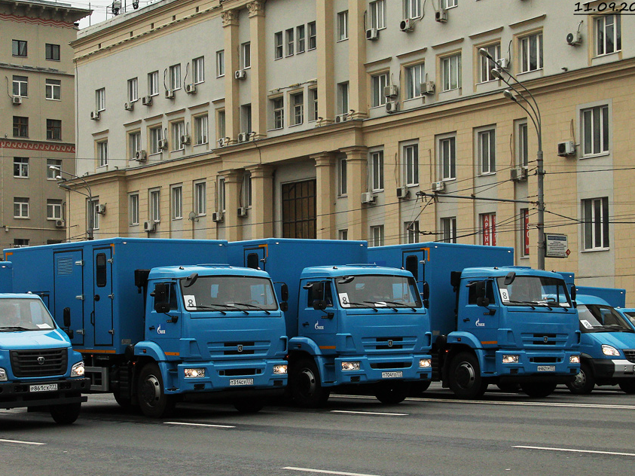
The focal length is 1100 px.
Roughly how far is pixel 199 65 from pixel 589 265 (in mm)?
26826

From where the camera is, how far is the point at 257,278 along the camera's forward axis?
18.9 meters

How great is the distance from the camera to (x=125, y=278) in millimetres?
19218

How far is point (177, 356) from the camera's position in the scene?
58.8 ft

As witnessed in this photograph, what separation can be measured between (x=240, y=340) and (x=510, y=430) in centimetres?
501

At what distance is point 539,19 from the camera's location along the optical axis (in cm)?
4210

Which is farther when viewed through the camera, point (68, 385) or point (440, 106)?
point (440, 106)

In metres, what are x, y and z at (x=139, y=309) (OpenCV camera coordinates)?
(-3.12, 1.26, 19.18)

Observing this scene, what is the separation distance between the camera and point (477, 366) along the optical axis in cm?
2195

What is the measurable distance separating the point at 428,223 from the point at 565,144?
305 inches

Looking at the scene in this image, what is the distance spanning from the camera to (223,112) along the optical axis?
189 ft

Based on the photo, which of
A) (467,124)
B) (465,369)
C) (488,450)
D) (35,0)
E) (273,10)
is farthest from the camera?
(35,0)

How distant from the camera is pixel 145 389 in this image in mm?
18620

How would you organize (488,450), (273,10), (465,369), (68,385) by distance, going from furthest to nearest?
(273,10)
(465,369)
(68,385)
(488,450)

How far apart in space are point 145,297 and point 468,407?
242 inches

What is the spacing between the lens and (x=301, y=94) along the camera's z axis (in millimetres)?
53038

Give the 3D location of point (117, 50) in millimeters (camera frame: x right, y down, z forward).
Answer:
(-11789, -11064, 64229)

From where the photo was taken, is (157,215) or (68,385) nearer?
(68,385)

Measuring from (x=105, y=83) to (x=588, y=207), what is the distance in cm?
3470

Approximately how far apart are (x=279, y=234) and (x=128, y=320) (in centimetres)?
3507

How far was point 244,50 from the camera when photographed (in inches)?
2215

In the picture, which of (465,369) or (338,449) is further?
(465,369)

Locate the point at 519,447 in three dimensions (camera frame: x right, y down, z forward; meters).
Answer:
(2.39, 2.48, 13.10)
